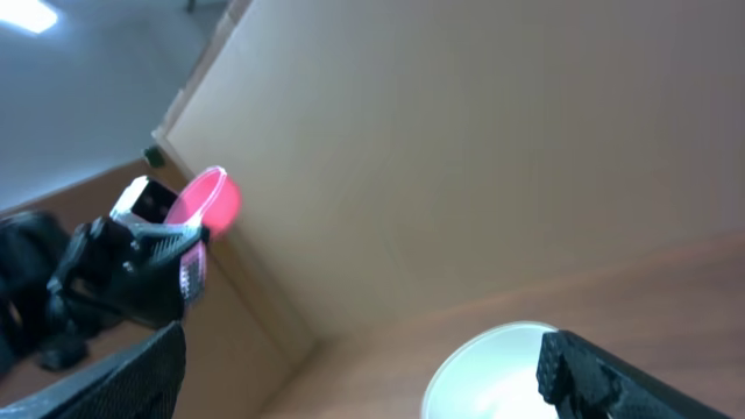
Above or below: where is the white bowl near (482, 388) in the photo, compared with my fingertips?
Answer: below
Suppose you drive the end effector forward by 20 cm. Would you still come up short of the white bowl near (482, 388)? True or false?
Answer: true
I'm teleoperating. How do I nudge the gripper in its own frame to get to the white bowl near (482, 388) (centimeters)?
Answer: 13.2 cm right; 30.2 cm down; 24.2 cm forward
